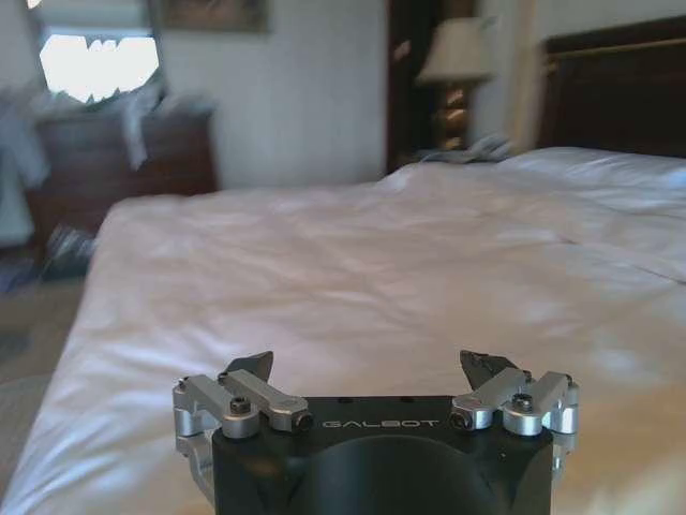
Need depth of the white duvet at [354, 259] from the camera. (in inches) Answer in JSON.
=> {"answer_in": 36.6}
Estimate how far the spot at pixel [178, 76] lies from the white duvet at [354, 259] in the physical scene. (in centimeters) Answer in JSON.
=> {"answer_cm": 279.6}
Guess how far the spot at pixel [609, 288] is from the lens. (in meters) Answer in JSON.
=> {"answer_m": 0.760}
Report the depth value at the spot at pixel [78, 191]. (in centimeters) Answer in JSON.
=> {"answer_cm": 259.9}
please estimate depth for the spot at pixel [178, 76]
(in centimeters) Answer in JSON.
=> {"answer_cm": 304.6}
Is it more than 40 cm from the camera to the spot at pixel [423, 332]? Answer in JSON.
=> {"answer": true}
